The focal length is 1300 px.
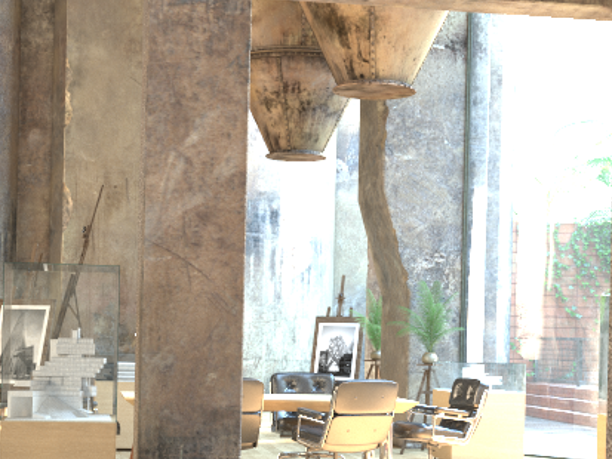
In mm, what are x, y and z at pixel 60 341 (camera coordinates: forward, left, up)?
(28465, 5405, -2462)

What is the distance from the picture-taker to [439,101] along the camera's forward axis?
14872 millimetres

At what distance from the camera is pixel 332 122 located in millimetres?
17440

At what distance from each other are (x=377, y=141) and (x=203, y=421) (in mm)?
7820

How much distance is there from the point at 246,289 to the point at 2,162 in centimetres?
473

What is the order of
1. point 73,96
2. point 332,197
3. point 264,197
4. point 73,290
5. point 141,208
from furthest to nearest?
point 73,290 → point 332,197 → point 264,197 → point 73,96 → point 141,208

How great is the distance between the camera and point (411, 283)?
48.0ft

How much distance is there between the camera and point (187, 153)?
785cm

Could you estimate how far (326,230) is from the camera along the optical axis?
905 inches

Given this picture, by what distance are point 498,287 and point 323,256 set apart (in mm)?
7894

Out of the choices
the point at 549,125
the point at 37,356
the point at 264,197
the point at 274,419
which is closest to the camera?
the point at 274,419

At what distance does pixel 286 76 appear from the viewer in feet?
55.7

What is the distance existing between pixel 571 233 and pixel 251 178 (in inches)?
528

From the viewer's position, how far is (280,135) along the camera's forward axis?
17.3m

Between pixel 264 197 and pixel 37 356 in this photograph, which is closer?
pixel 264 197

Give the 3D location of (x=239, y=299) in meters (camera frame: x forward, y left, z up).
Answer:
(7.83, 0.40, -0.43)

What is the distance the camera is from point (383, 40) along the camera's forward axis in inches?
494

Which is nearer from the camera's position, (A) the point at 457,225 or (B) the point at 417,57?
(B) the point at 417,57

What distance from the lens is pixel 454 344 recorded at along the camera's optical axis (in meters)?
14.7

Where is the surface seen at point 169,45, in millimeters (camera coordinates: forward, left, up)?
(7880, 812, 1089)

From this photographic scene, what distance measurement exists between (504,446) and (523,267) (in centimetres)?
1930

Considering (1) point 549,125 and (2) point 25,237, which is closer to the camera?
(2) point 25,237

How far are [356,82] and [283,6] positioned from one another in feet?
13.9
